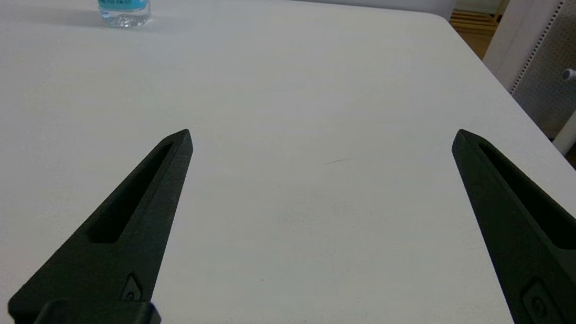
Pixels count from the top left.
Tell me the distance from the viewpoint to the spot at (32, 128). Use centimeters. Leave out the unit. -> 27.8
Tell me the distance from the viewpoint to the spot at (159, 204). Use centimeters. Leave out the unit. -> 9.7
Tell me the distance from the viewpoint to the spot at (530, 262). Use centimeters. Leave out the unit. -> 8.2
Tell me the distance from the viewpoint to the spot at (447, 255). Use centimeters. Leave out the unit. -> 21.3
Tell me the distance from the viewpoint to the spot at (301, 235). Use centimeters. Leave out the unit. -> 21.7
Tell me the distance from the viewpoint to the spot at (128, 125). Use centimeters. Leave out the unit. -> 29.0
